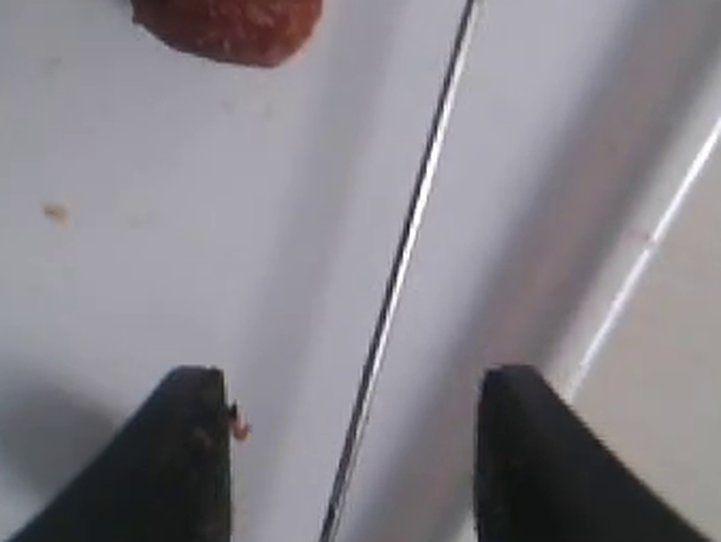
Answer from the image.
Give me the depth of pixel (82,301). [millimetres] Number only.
181
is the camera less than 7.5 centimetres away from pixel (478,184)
No.
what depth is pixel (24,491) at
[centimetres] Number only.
19.3
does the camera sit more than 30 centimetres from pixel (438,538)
No.
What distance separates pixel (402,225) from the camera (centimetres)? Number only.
17.4
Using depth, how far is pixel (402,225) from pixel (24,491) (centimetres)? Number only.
8.3
